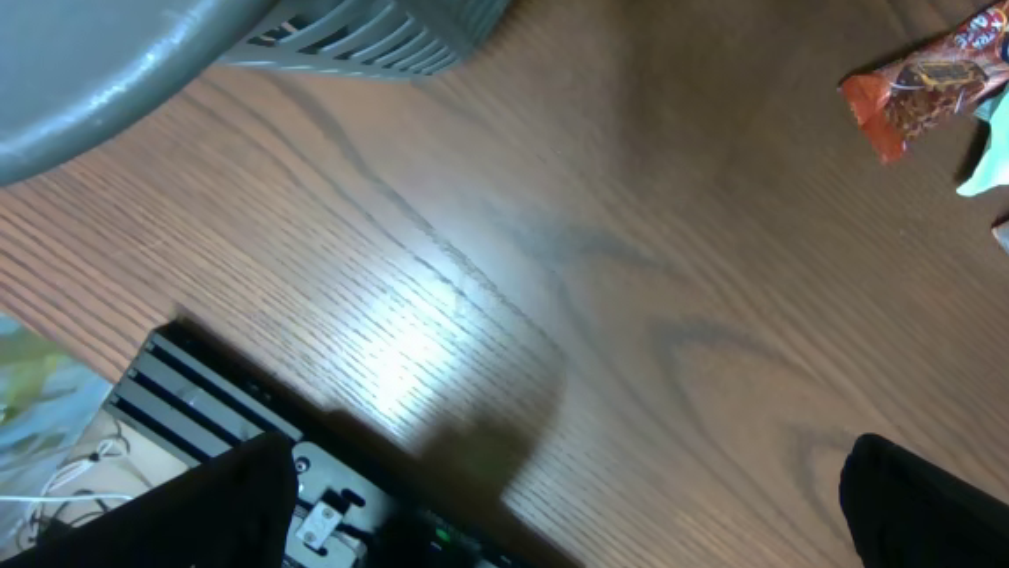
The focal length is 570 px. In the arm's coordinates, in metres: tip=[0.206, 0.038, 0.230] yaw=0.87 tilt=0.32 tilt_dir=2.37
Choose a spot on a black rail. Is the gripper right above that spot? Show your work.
Black rail: at (210, 414)
Where the gripper would land: (554, 264)
Offset right in the image ≈ -0.202 m
Offset up in the image ≈ -0.089 m
Image right, in the arm's axes = (cos(yaw), sin(yaw)) = (cos(0.87), sin(0.87)) = (0.645, 0.764)
Image up, in the arm's axes = (-sin(yaw), cos(yaw)) = (-0.764, 0.645)
Move = offset right × image right + offset up × image up = -0.202 × (0.645, 0.764) + (-0.089) × (-0.764, 0.645) = (-0.062, -0.212) m
Target = tip + move = (0.206, 0.038) + (-0.062, -0.212) = (0.144, -0.174) m
Distance to move = √((-0.062)² + (-0.212)²) = 0.221 m
Lined up (within 0.02 m)? 0.221 ≥ 0.02, so no
